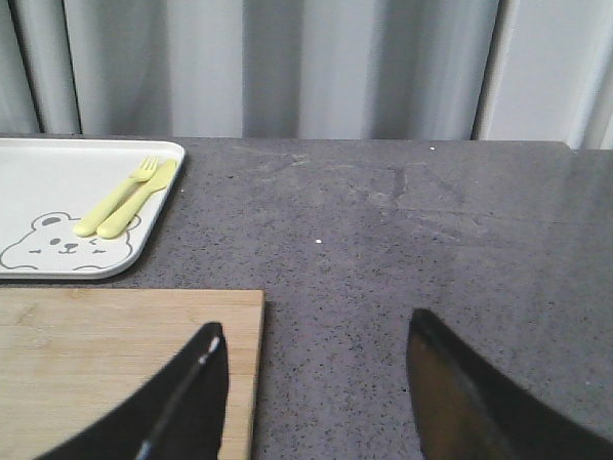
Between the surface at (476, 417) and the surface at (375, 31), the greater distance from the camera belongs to the surface at (375, 31).
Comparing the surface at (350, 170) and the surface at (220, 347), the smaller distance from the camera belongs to the surface at (220, 347).
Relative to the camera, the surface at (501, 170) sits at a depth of 62.6cm.
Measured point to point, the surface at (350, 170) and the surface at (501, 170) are 18.9cm apart.
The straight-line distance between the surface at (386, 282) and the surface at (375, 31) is 35.2cm.
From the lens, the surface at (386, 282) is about 44.3cm away.
